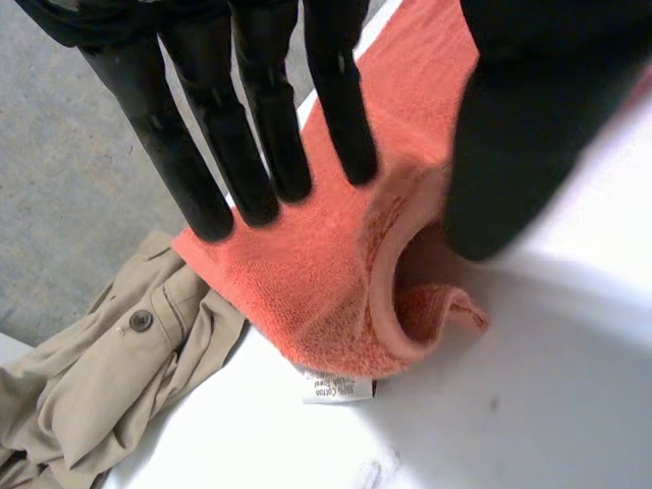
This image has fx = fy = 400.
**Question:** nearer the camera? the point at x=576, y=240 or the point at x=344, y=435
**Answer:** The point at x=576, y=240

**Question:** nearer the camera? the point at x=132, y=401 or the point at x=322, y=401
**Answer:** The point at x=322, y=401

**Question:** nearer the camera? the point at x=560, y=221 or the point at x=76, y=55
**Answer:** The point at x=560, y=221

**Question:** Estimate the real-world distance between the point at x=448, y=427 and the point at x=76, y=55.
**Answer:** About 65.4 cm

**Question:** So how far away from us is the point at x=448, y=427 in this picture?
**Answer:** About 13.6 cm

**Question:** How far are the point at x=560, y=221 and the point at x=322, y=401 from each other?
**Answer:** About 12.7 cm

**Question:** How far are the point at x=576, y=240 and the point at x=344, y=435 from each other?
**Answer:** About 11.7 cm

